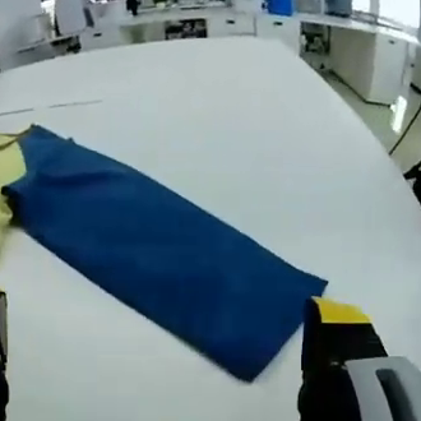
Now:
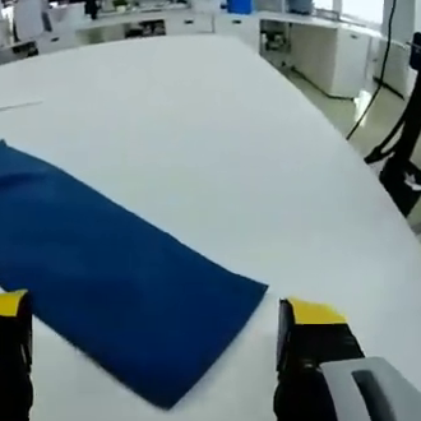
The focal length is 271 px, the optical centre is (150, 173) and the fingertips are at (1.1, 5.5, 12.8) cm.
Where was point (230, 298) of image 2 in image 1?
[294, 290]
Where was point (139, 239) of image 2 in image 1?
[212, 235]
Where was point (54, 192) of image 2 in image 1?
[133, 191]
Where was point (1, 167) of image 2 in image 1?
[74, 165]
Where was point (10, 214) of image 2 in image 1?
[91, 212]
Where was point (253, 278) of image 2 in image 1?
[313, 274]
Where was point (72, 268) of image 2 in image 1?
[155, 261]
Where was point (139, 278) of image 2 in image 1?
[217, 270]
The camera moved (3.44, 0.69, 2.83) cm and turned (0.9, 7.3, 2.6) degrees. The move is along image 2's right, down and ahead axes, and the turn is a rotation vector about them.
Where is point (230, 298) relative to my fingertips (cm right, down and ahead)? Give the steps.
Same point in image 1: (294, 290)
Lens distortion: too large to triangulate
Estimated depth: about 13.6 cm
Right of the camera: about 4.5 cm
Down from the camera: about 7.0 cm
Offset = (right, down, depth) - fingertips = (4.5, 7.0, 13.6) - (1.1, 5.5, 12.8) = (3.4, 1.5, 0.8) cm
Between the fingers? maybe
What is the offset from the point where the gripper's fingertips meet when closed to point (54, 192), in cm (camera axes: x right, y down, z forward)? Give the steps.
Same point in image 1: (133, 191)
Lens distortion: too large to triangulate
Estimated depth: about 23.2 cm
Right of the camera: about -8.6 cm
Down from the camera: about 1.7 cm
Offset = (right, down, depth) - fingertips = (-8.6, 1.7, 23.2) - (1.1, 5.5, 12.8) = (-9.7, -3.8, 10.4) cm
Between the fingers? no
